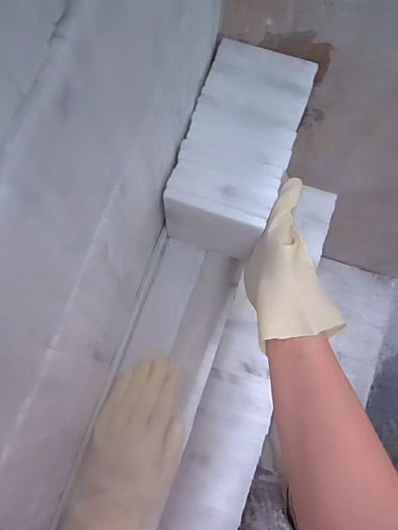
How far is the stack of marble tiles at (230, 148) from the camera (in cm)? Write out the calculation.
Endpoints: (272, 51), (201, 247)
Actual size ≈ 22.6 cm
Apparent size = sqrt((272 - 201)^2 + (247 - 51)^2) = 208 px
Focal length ≈ 380 px
Distance = focal length * actual size / apparent size = 380 * 22.6 / 208 = 41.3 cm
